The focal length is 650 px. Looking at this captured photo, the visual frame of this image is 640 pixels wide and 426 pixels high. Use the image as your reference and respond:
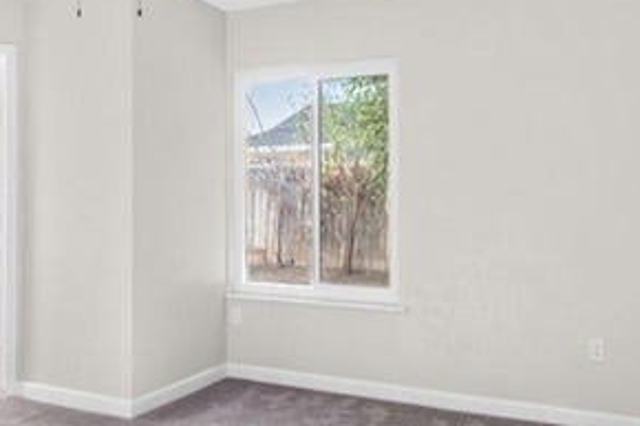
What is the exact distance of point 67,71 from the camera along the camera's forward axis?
13.2 ft

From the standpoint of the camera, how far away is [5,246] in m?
4.14

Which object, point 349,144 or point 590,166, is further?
point 349,144

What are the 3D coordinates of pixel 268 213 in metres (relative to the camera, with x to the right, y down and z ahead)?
(-0.38, 0.00, 4.70)

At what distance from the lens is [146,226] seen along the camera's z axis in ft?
13.0

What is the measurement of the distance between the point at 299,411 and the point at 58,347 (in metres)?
1.57

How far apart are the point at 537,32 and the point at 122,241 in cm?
273

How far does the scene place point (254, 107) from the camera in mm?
4712

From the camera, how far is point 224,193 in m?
4.71

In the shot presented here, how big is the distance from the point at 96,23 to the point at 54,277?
1.61m

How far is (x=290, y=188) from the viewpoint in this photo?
4.63 m

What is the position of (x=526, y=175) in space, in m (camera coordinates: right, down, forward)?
(1.20, -0.22, 3.77)

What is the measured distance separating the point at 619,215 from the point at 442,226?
992 millimetres

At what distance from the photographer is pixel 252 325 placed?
4618 millimetres

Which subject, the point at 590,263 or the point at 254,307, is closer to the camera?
the point at 590,263

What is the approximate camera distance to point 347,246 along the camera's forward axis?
4.43 m

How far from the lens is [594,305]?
3.62 m

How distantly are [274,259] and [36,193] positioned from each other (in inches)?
65.4

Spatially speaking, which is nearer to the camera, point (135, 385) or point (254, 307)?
point (135, 385)

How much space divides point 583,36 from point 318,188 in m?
1.91

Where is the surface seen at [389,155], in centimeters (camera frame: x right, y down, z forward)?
(45, -37, 421)
